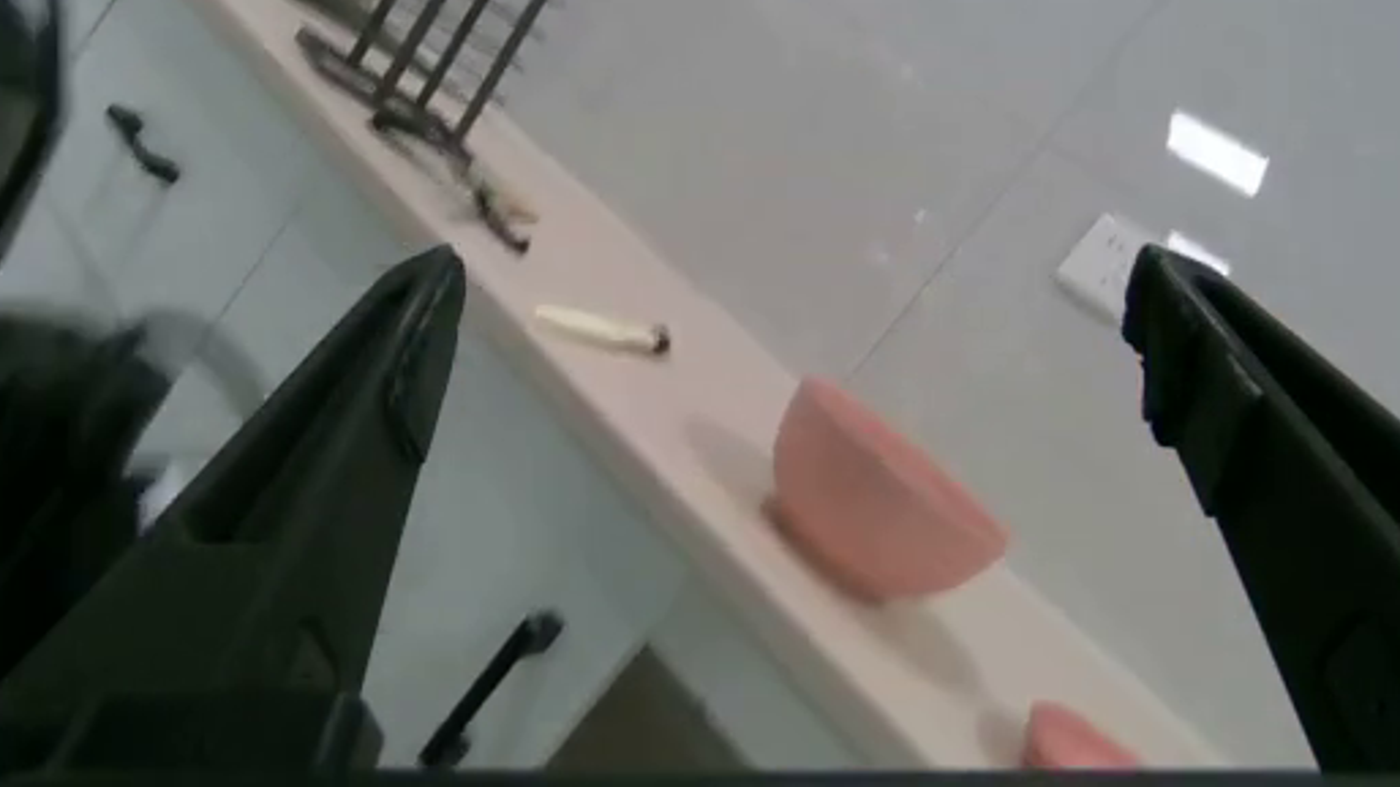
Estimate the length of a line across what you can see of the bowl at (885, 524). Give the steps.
Real size: about 12.4 cm
Endpoints: (779, 426), (955, 589)
Size in pixels = sqrt((955 - 779)^2 + (589 - 426)^2) = 240 px
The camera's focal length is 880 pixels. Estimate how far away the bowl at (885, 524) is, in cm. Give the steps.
Depth = focal length * real size / size in pixels = 880 * 12.4 / 240 = 45.5 cm
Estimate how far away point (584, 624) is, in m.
0.440
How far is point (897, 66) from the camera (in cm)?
110.9
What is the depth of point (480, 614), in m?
0.471
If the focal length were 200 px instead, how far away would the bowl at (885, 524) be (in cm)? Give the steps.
Depth = focal length * real size / size in pixels = 200 * 12.4 / 240 = 10.3 cm
